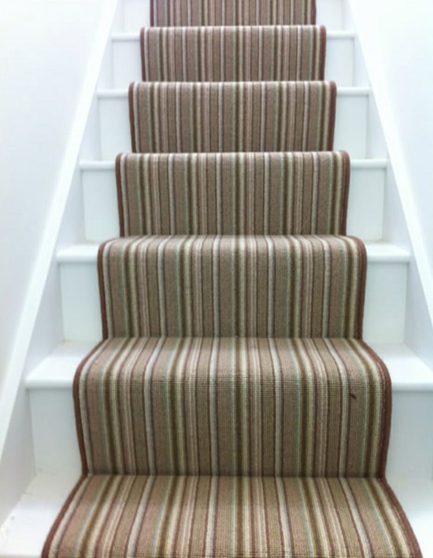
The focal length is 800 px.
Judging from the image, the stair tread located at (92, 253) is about 82 cm long.
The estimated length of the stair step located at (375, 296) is 80 cm.
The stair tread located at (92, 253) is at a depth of 188 cm.
